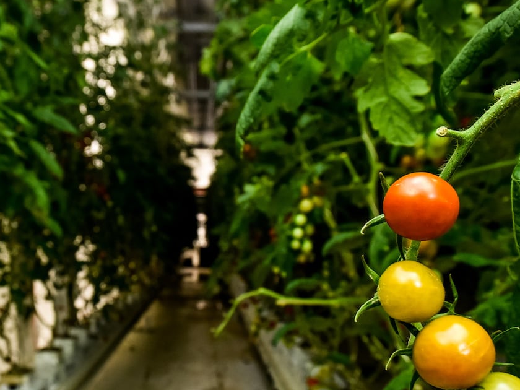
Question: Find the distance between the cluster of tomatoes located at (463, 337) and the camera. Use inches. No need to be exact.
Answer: Approx. 9 inches

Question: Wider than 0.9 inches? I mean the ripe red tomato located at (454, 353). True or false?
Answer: True

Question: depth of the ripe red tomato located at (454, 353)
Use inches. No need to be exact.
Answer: Approx. 9 inches

